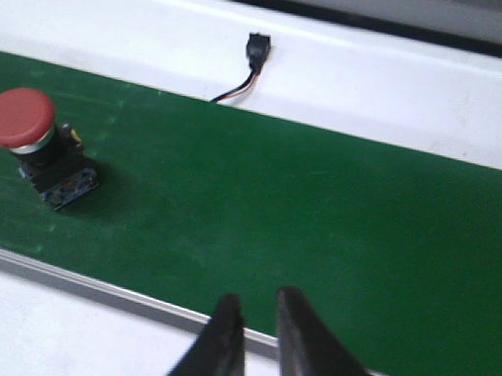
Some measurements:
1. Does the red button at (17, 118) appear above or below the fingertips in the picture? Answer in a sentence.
In the picture, the red button at (17, 118) is above the fingertips.
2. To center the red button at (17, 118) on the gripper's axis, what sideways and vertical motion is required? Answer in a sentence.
The in-plane displacement from the gripper axis to the red button at (17, 118) amounts to 12.2 cm to the left and 2.2 cm up.
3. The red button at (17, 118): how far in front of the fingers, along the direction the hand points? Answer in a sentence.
Ignoring sideways offset, the red button at (17, 118) is ahead of the fingertips along the tool axis by 14.8 cm.
